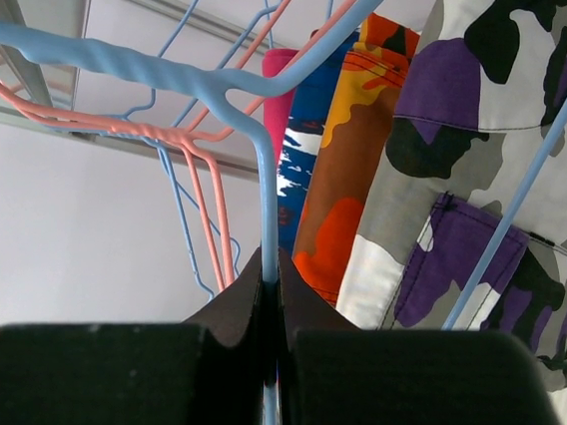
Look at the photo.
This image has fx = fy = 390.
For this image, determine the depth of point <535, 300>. 26.4 cm.
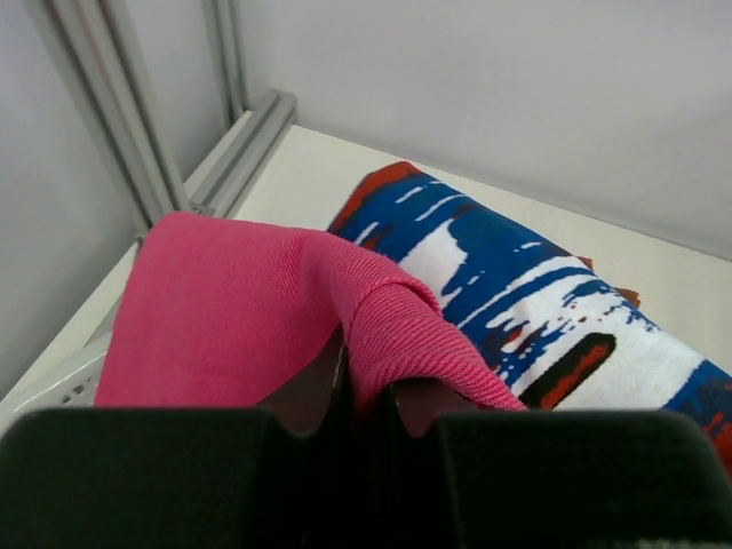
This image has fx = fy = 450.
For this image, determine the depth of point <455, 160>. 62.3 cm.
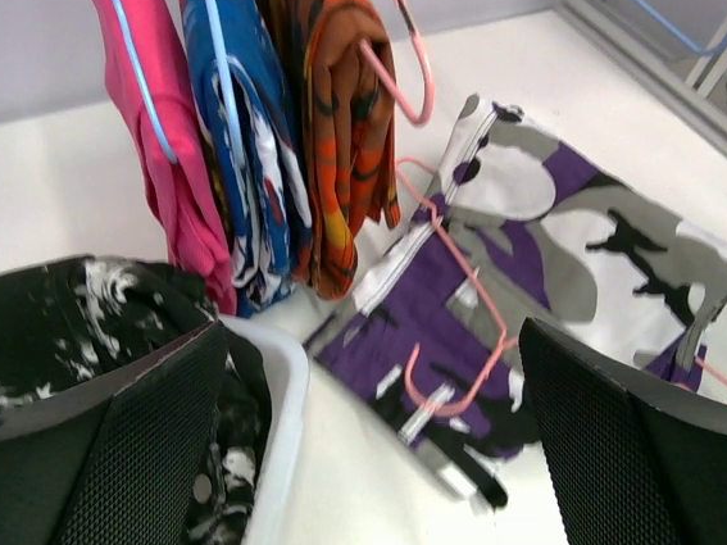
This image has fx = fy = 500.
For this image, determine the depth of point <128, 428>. 9.2 cm.
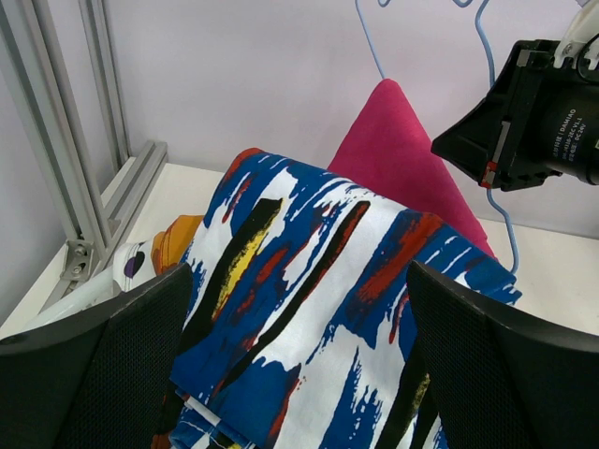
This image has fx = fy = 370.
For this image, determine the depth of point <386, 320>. 24.1 cm.
